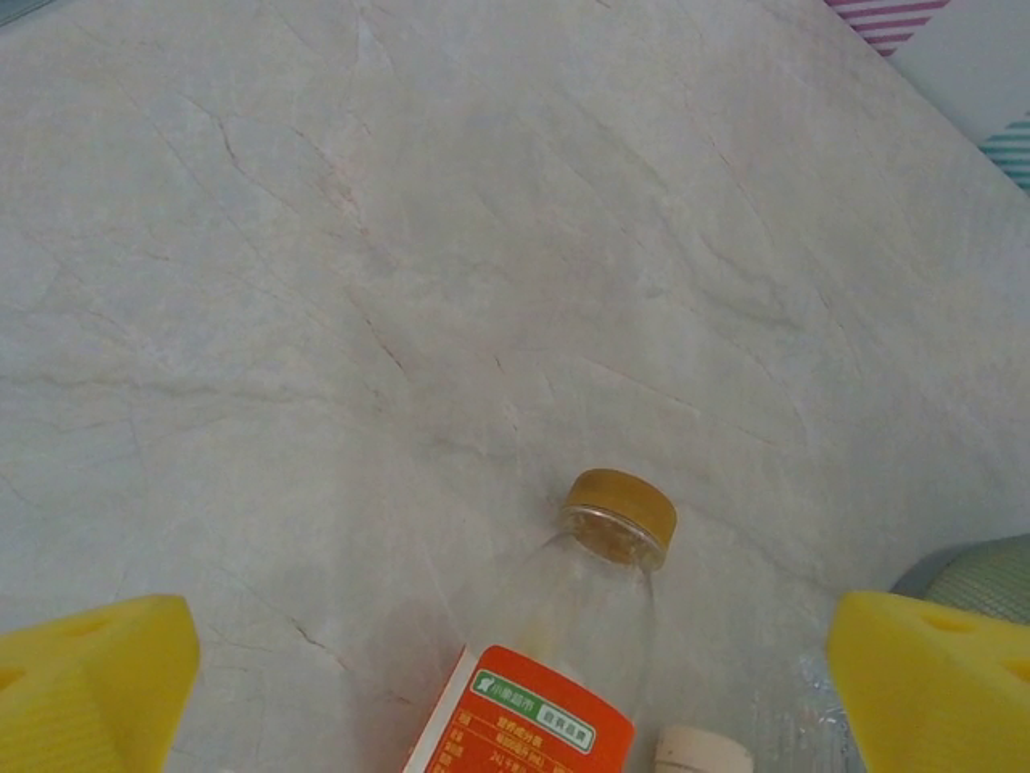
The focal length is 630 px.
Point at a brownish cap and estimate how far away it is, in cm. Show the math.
Location: (617, 491)
Edge pixels: (576, 479), (675, 525)
Size in pixels = √((675 − 576)² + (525 − 479)²) = 109 px
True size ≈ 3.8 cm
Distance from the camera = focal length × true size ÷ size in pixels = 630 × 3.8 ÷ 109 = 22.0 cm
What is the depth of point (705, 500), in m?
0.27
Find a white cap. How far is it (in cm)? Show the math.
Location: (688, 749)
Edge pixels: (657, 749), (745, 749)
Size in pixels = 745 − 657 = 88 px
True size ≈ 3.0 cm
Distance from the camera = focal length × true size ÷ size in pixels = 630 × 3.0 ÷ 88 = 21.5 cm
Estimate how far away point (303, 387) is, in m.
0.23
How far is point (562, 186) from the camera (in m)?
0.30
